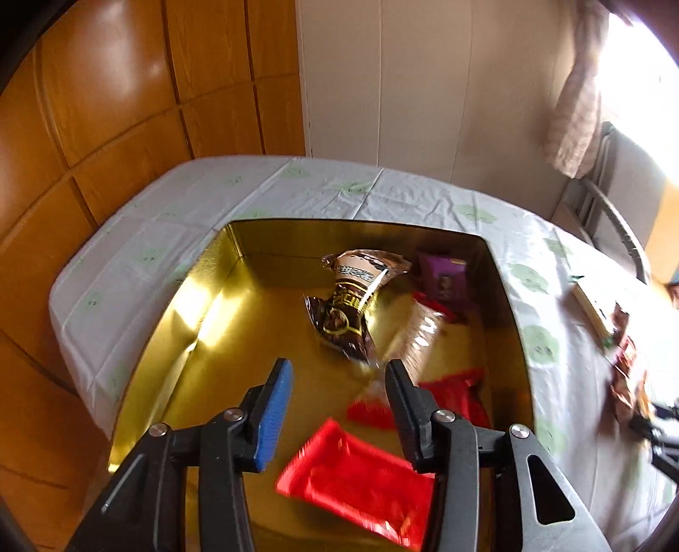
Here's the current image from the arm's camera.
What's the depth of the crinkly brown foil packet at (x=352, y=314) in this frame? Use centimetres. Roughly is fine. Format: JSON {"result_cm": 20}
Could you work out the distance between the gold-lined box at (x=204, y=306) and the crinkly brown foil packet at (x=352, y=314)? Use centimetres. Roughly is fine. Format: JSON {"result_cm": 15}
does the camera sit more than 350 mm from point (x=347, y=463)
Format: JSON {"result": false}
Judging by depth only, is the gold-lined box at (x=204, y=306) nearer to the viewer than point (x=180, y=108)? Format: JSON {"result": true}
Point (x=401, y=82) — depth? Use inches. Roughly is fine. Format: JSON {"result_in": 34}
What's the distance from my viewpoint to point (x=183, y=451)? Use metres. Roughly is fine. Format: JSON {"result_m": 0.06}
